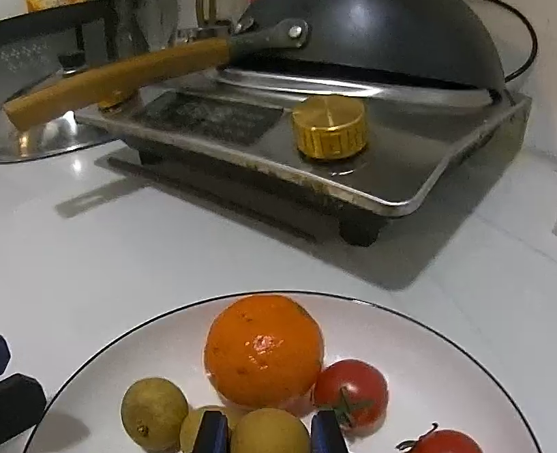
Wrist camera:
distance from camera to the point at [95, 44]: 942 mm
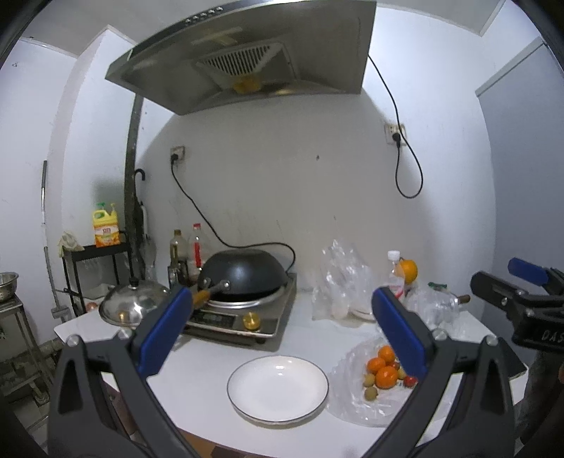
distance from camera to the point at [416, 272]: 661 mm
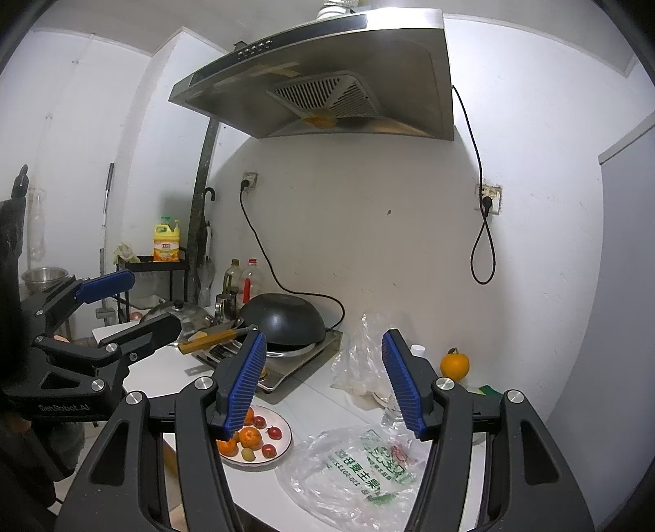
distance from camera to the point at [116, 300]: 1023 mm
